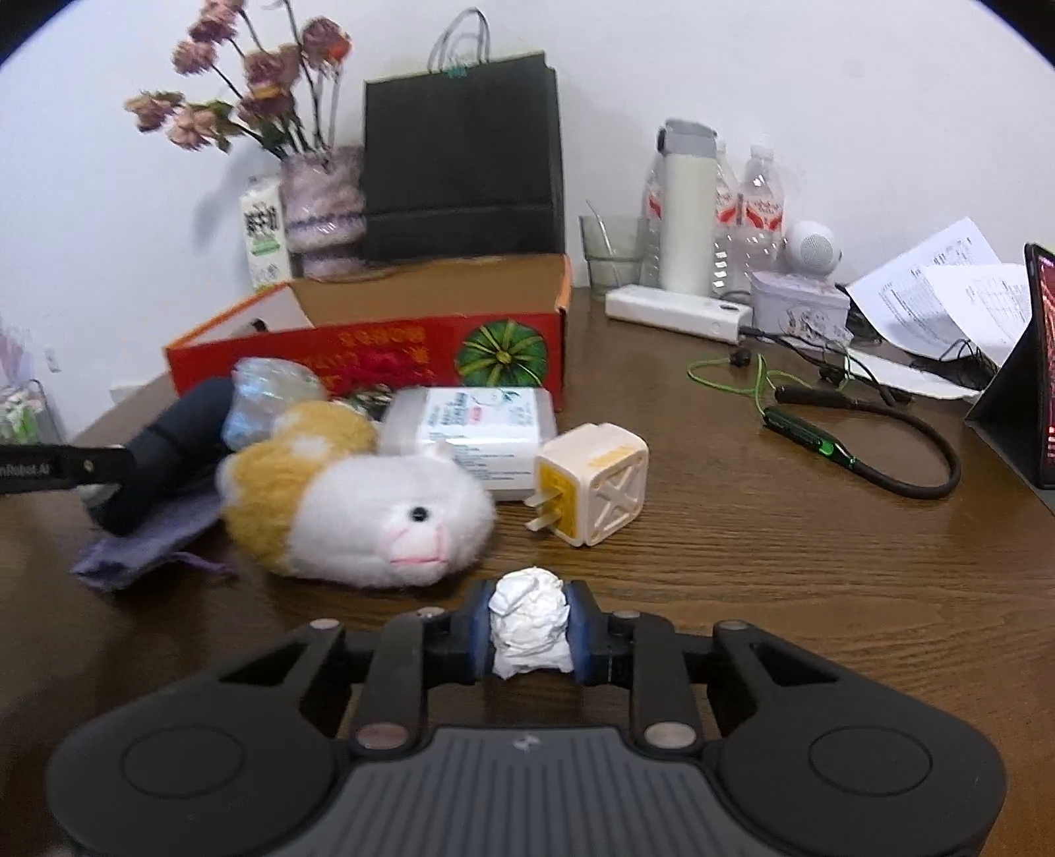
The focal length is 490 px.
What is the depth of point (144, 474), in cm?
22.2
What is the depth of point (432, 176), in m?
0.517
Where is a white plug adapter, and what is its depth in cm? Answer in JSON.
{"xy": [594, 485], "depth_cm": 19.5}
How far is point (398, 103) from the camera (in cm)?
46.9
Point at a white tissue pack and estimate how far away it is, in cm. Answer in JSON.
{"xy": [482, 429], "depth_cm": 22.2}
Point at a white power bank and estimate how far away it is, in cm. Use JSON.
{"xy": [680, 314], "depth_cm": 45.2}
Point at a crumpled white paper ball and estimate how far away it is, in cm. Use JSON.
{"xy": [529, 623], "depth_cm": 12.1}
